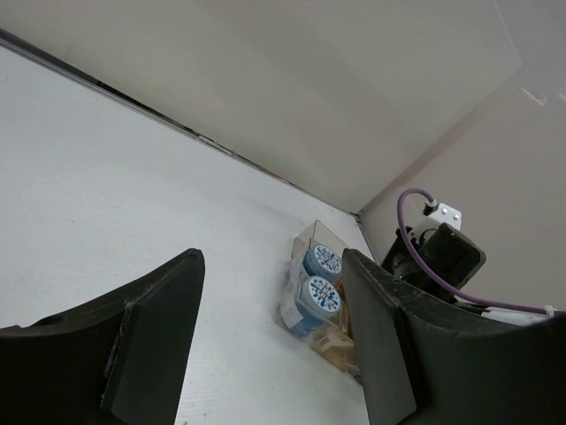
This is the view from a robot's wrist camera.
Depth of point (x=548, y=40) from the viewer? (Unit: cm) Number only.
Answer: 78.1
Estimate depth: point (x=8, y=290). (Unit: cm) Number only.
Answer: 30.4
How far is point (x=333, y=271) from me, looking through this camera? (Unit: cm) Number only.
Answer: 56.0
